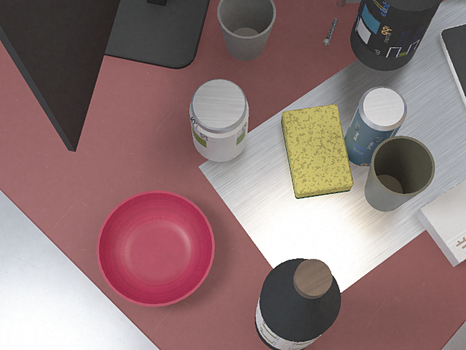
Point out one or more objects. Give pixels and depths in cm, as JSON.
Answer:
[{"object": "bowl", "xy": [155, 248], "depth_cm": 91.7}, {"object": "jar", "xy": [219, 119], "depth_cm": 85.1}]

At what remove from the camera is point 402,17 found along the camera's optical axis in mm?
859

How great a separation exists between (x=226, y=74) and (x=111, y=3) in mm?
204

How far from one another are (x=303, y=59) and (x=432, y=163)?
0.802 feet

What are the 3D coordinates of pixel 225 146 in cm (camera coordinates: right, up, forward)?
(-0.9, 3.3, 89.6)

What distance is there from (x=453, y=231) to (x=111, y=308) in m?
0.829

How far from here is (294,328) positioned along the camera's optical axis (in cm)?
69.4

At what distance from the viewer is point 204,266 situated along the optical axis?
0.890 meters

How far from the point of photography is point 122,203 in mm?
903

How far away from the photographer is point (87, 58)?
0.789 m

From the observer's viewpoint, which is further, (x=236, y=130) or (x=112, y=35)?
(x=112, y=35)

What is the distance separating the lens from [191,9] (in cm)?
100.6

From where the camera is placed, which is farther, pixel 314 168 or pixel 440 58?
pixel 440 58

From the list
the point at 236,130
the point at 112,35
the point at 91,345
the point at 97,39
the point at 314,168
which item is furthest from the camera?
the point at 91,345

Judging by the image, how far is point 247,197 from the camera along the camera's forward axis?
3.083 ft

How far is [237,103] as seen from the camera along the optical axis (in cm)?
85.7

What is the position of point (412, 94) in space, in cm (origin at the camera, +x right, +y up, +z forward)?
(23.2, 10.4, 98.2)

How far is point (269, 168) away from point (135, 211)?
17.6 centimetres
